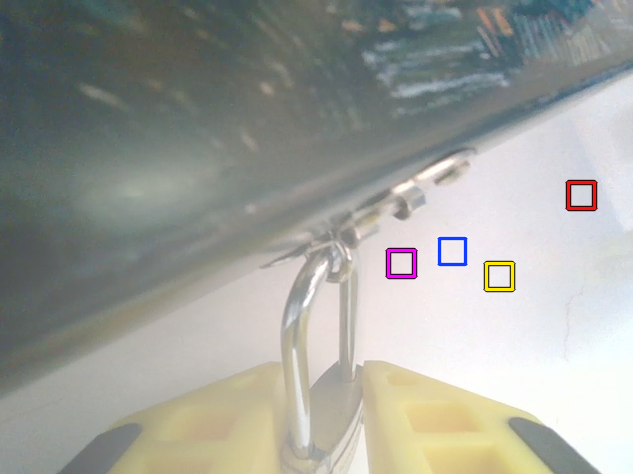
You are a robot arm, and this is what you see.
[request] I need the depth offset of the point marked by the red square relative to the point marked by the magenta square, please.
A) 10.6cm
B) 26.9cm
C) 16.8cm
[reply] A) 10.6cm
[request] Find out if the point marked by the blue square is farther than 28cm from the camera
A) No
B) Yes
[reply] A) No
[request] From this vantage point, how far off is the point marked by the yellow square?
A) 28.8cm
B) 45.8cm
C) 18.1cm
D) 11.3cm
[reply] C) 18.1cm
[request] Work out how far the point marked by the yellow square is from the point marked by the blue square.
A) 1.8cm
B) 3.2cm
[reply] B) 3.2cm
